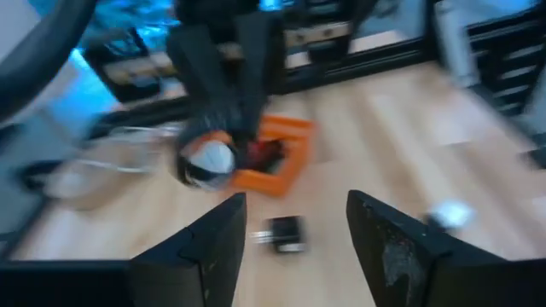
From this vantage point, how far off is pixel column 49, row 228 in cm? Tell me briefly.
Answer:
Close to 42.9 centimetres.
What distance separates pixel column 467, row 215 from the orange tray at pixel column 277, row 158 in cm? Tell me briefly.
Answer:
It's about 23.7 centimetres.
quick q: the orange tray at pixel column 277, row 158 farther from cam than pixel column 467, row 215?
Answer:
yep
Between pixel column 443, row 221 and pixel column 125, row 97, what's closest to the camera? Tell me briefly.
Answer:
It looks like pixel column 125, row 97 is nearer.
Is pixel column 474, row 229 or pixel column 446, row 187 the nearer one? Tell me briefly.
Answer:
Looks like pixel column 474, row 229.
